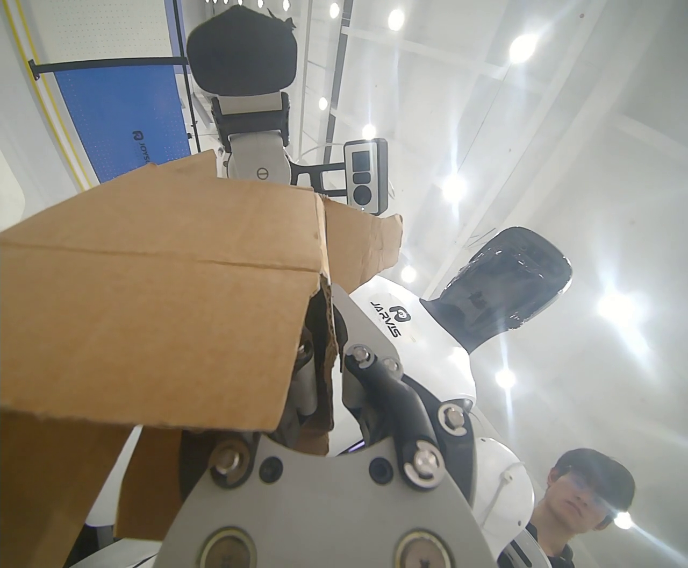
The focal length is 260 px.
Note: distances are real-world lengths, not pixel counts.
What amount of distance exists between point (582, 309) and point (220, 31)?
3943 mm

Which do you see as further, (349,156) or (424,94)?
(424,94)

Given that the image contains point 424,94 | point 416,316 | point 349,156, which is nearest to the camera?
point 349,156

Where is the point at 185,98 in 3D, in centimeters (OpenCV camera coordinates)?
(-135.2, -178.7, 230.8)

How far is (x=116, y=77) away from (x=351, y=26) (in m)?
3.977

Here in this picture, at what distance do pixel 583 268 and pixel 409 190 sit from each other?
2837 millimetres

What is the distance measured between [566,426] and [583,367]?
0.789m

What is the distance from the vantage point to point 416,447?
60 millimetres

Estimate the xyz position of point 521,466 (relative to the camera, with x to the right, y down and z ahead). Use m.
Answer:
(0.261, 0.240, 0.327)

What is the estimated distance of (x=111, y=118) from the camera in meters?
2.150

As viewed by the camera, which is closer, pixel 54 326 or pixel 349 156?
pixel 54 326

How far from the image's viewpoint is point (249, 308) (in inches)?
2.92

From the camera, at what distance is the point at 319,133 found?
17.648ft

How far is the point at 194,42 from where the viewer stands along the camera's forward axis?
12.2cm

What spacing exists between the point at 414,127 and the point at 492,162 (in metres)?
1.358

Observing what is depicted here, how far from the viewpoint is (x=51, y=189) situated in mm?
1756

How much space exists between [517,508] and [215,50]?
20.39 inches

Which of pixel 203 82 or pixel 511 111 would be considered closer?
pixel 203 82

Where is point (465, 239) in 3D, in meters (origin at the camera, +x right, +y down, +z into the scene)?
(2.349, -0.854, 4.374)

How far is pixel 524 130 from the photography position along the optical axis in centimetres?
325.0

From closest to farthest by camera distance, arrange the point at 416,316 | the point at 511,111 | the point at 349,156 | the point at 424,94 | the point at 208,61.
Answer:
1. the point at 208,61
2. the point at 349,156
3. the point at 416,316
4. the point at 511,111
5. the point at 424,94

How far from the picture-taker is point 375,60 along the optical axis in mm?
4067

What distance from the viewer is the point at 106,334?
63 millimetres
